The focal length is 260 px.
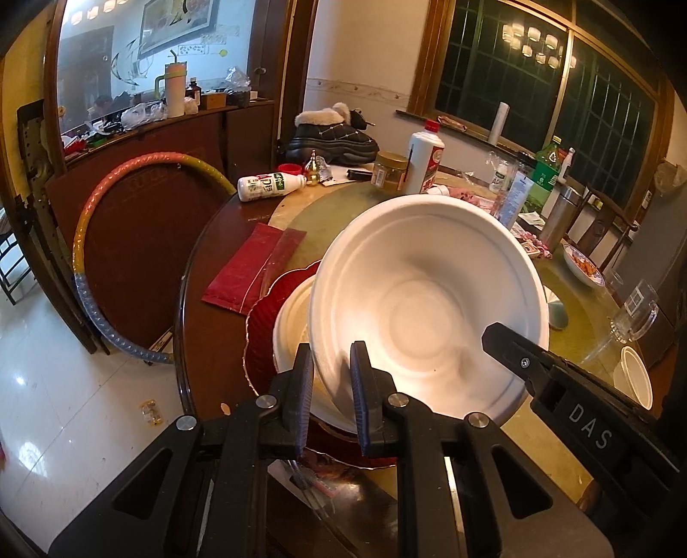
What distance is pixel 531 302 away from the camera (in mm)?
119

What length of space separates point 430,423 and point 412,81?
186.7 centimetres

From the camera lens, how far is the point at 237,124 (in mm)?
1143

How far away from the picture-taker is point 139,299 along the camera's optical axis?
3.005ft

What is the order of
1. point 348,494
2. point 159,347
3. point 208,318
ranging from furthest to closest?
1. point 159,347
2. point 208,318
3. point 348,494

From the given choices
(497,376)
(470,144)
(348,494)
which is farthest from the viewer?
(470,144)

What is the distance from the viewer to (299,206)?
1.693 ft

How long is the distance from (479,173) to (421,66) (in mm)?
800

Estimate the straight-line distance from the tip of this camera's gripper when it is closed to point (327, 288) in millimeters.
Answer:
32

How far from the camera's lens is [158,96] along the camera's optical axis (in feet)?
2.492

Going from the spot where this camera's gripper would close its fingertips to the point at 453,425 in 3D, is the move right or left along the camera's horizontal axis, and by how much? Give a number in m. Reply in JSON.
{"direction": "right", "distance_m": 0.040}

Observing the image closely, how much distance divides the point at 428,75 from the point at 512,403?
185.3 cm

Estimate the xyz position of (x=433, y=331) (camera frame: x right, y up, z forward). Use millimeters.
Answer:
(65, -32, 157)

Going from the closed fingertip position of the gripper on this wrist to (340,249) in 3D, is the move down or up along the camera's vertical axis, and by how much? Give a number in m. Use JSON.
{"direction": "up", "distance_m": 0.050}

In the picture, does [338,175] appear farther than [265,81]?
No

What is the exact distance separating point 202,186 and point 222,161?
0.242 m

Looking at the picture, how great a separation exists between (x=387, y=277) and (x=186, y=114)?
123.6cm

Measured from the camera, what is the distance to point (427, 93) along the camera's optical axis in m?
1.341

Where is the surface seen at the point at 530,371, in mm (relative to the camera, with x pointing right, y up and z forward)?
(91, -41, 90)

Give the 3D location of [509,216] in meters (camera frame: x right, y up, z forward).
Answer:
(0.376, 0.135, 0.454)

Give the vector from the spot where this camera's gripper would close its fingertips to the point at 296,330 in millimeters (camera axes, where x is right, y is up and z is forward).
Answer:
(-25, 0, 55)

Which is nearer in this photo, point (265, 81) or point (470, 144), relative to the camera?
point (265, 81)

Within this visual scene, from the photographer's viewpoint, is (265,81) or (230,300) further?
(265,81)

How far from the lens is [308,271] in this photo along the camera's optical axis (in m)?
0.252

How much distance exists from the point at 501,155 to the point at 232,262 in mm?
1739

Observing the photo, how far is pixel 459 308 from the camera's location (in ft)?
0.519

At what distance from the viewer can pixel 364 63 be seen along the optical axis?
1333mm
